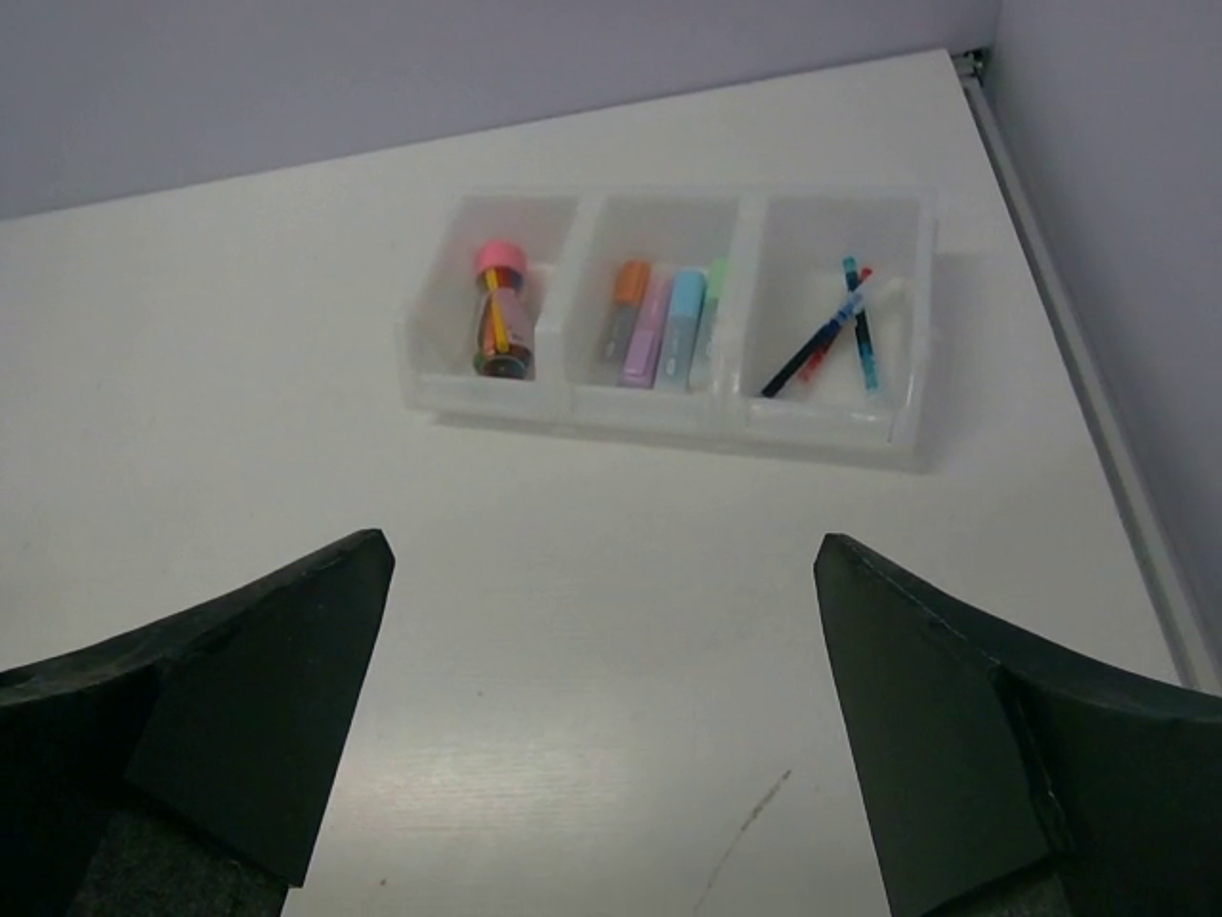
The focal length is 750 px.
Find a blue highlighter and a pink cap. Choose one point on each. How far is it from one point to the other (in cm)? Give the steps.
Blue highlighter: at (690, 281), depth ≈ 57.8 cm
Pink cap: at (499, 253), depth ≈ 60.1 cm
Difference across the image ≈ 15.4 cm
Depth difference = 60.1 - 57.8 = 2.3 cm
Total distance = sqrt(difference across the image^2 + depth difference^2) = sqrt(15.4^2 + 2.3^2) = 15.6 cm
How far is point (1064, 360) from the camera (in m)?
0.514
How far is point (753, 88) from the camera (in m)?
0.706
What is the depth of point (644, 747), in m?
0.436
